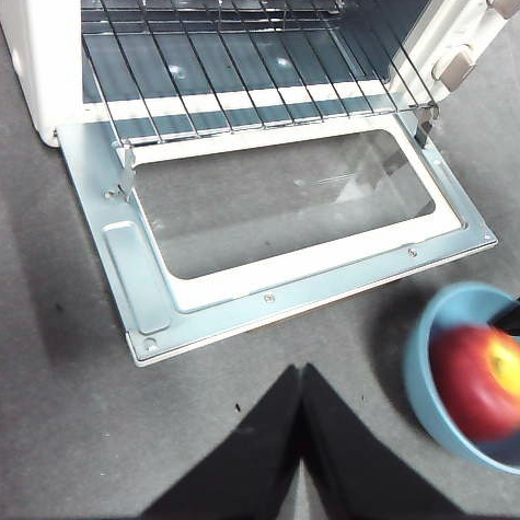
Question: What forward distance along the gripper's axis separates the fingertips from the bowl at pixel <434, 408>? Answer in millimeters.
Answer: 145 millimeters

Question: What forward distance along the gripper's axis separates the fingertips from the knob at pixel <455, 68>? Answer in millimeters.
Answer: 357 millimeters

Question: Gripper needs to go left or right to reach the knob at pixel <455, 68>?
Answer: Right

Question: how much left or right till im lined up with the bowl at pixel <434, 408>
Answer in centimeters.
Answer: 7.9 centimeters to the right

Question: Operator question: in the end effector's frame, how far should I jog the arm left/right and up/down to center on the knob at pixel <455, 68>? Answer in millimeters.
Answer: 132 millimeters to the right, 73 millimeters up

